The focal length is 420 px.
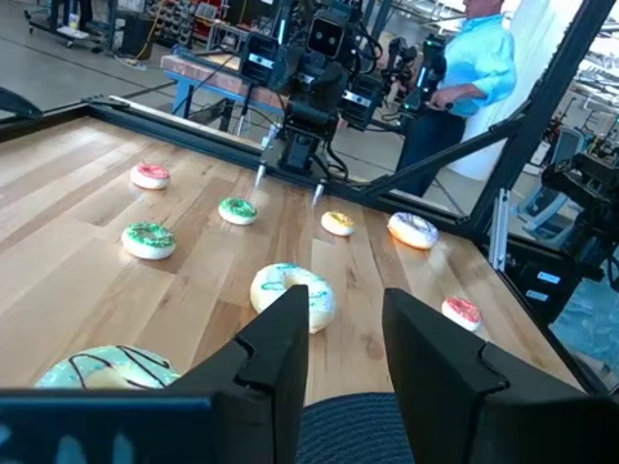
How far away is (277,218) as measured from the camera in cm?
60.3

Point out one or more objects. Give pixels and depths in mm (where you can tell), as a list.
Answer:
- green-and-white donut (107,371): 241 mm
- person (475,65)

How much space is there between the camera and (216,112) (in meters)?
2.206

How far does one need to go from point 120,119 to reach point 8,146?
8.94 inches

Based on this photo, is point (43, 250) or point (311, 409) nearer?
point (311, 409)

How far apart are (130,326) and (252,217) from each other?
0.253 metres

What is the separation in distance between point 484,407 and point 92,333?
1.031ft

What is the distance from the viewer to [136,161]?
0.618 metres

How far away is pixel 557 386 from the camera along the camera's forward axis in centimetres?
6.1

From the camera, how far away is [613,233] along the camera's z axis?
0.801 m

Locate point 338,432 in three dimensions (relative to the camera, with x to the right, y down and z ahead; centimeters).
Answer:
(2.1, 14.4, 29.7)

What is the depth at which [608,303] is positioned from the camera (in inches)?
40.92

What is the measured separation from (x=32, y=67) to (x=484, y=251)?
12.298ft

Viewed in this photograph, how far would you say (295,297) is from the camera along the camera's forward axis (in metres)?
0.097

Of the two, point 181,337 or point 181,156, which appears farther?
point 181,156

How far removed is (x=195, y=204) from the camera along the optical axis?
558mm

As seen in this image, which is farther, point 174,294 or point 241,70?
point 241,70

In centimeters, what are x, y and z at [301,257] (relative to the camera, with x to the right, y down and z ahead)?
(-1.0, 3.1, 52.3)
